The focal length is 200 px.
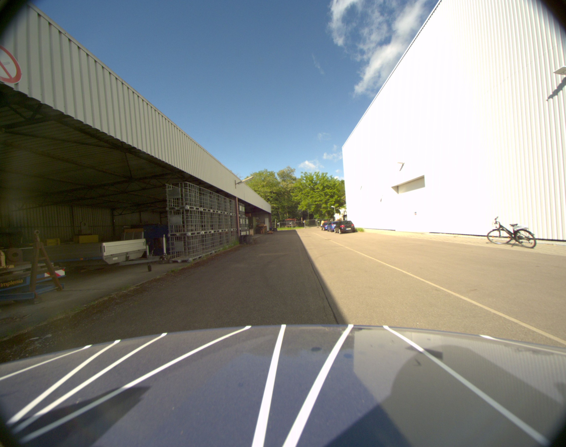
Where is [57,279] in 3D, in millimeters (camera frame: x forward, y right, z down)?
(4451, -5075, 1198)

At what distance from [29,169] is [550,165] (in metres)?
22.2

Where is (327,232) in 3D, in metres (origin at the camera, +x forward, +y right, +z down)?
(28.31, 6.19, 1.01)

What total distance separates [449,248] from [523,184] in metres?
3.82

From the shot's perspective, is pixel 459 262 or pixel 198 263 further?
pixel 198 263

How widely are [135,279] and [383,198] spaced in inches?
870

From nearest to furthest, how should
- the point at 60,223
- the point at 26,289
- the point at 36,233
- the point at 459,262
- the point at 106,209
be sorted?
the point at 26,289 < the point at 459,262 < the point at 36,233 < the point at 60,223 < the point at 106,209

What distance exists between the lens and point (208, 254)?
34.8ft

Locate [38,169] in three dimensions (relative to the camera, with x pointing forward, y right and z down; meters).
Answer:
(9.49, -11.74, -2.69)

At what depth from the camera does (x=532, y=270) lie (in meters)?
5.27

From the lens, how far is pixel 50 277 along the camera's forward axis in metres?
4.13

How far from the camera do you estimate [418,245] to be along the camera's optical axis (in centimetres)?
1084

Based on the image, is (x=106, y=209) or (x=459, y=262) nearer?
(x=459, y=262)

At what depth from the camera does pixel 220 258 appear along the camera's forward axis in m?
10.2

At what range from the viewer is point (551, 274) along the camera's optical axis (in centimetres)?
483

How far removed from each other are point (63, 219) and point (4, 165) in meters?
9.83

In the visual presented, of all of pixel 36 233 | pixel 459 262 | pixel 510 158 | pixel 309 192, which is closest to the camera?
pixel 459 262

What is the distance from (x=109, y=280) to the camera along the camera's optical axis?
6691 millimetres

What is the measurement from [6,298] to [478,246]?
14.7 m

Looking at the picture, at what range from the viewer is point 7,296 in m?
3.72

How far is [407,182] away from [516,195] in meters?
8.37

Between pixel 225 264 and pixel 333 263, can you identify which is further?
pixel 225 264

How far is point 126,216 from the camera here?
2252 centimetres
